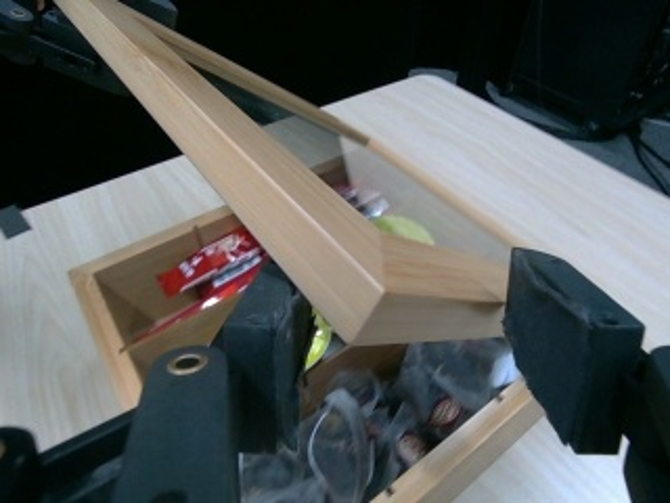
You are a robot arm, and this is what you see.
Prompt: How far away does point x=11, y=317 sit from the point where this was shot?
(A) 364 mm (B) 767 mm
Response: A

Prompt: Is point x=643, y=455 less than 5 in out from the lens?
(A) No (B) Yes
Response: B

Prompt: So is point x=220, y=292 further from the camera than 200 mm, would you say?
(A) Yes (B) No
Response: A

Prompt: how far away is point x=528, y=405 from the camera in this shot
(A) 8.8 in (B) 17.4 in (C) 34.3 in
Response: A

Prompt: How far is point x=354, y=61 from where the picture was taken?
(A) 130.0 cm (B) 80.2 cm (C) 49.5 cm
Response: A

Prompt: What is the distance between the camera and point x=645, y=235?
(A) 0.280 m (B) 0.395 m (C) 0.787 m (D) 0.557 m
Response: B

